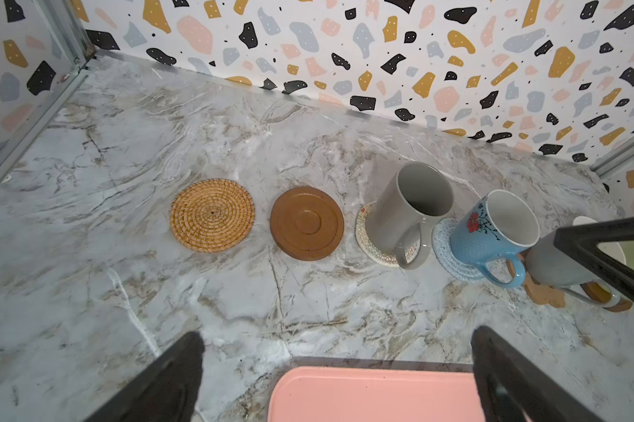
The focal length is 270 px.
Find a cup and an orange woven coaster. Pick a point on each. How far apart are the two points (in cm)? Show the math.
Cup: at (495, 232), depth ≈ 35.6 cm
Orange woven coaster: at (212, 210), depth ≈ 37.7 cm
Offset in the image plane ≈ 38.0 cm
Depth offset = 37.7 - 35.6 = 2.1 cm
Distance = sqrt(offset in the image plane^2 + depth offset^2) = sqrt(38.0^2 + 2.1^2) = 38.1 cm
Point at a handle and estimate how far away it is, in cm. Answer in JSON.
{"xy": [425, 235], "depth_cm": 32.3}
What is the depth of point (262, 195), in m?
0.416
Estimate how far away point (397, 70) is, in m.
0.538
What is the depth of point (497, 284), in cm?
37.4
